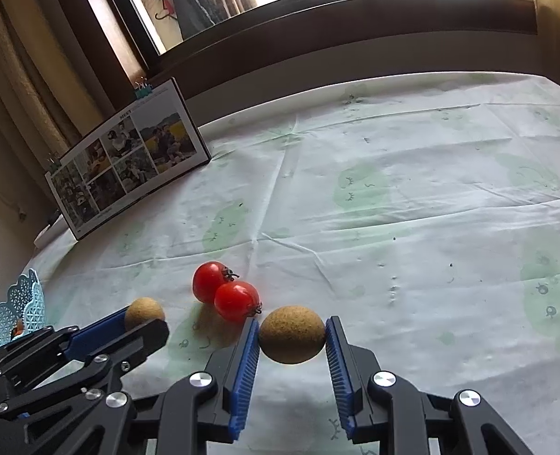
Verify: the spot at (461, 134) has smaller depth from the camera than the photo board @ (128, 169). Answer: Yes.
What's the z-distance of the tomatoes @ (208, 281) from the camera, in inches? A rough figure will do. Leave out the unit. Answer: 7
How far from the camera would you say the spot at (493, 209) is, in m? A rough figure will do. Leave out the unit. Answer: 0.16
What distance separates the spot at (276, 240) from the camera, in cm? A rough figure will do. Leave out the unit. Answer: 22
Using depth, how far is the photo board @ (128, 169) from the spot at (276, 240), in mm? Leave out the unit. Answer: 314
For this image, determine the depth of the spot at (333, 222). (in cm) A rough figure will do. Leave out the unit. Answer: 21
